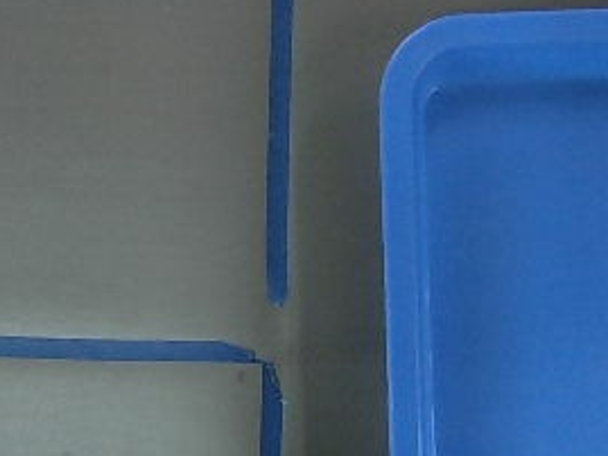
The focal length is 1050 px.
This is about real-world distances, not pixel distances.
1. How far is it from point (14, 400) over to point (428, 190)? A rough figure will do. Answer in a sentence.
Measured point to point, point (14, 400) and point (428, 190) are 22 cm apart.
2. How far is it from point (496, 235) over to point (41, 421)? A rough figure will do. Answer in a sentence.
Measured point to point, point (496, 235) and point (41, 421) are 23 cm apart.
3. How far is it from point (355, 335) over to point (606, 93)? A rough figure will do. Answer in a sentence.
Measured point to point, point (355, 335) and point (606, 93) are 16 cm apart.
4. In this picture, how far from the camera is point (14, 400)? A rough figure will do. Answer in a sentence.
From the viewpoint of this photo, point (14, 400) is 48 cm away.
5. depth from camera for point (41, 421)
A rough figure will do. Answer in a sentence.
Relative to the camera, point (41, 421) sits at a depth of 48 cm.
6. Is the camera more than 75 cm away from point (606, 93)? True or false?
False
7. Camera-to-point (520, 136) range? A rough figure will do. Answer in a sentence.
The estimated depth of point (520, 136) from the camera is 50 cm.
